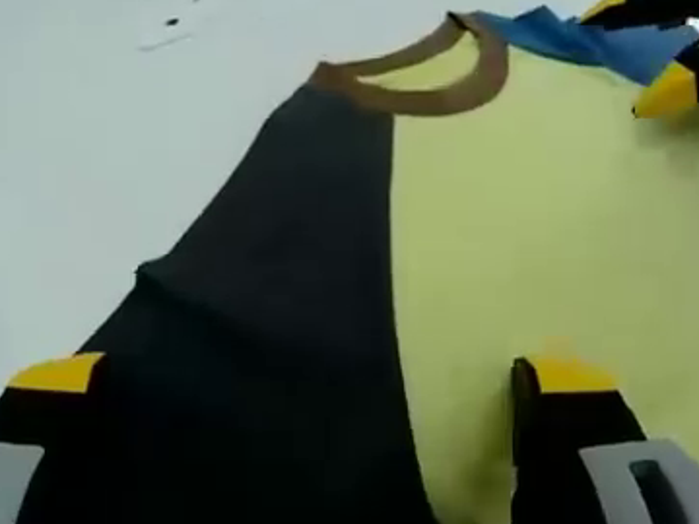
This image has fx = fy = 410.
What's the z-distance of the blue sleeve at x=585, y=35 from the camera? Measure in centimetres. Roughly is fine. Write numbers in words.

twenty-five centimetres

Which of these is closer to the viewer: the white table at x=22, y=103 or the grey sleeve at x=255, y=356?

the grey sleeve

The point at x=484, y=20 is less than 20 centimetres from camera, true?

no

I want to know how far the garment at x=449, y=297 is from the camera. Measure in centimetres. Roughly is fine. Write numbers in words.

fourteen centimetres

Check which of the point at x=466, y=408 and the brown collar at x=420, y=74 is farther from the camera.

the brown collar at x=420, y=74

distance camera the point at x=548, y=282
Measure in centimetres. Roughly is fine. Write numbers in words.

fifteen centimetres

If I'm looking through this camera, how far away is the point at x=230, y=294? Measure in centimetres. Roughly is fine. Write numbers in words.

fourteen centimetres

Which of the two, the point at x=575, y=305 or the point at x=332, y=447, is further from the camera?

the point at x=575, y=305

